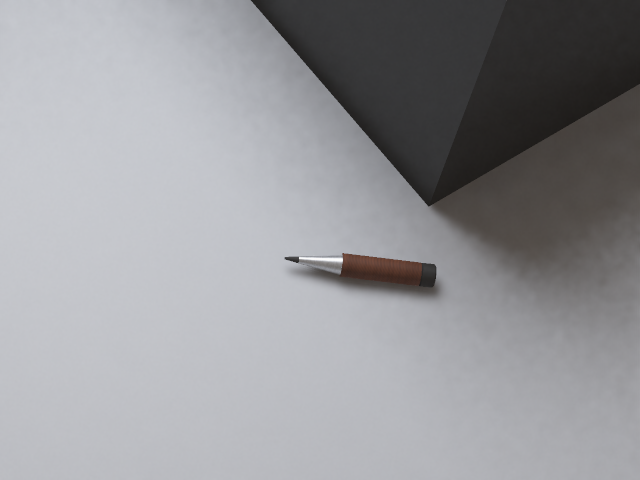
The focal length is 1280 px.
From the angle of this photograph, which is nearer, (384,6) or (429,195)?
(384,6)

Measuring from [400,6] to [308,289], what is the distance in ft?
0.652

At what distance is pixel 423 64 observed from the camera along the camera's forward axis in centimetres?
83.3

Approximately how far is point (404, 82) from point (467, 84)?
71 millimetres

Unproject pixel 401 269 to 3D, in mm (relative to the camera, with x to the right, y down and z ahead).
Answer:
(55, 20, 867)

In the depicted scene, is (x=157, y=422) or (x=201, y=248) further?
(x=201, y=248)

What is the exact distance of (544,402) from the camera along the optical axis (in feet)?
2.779

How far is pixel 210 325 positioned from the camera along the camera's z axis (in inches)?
33.22

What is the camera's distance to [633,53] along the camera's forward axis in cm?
93.7

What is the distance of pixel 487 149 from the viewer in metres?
0.900

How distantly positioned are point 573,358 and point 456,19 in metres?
0.249

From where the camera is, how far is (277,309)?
2.810ft

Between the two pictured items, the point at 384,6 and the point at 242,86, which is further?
the point at 242,86

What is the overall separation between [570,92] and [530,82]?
0.249ft

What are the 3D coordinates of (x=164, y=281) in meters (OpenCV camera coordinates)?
(-0.104, 0.028, 0.856)

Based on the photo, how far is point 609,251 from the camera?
916 mm

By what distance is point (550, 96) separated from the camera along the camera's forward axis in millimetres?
897
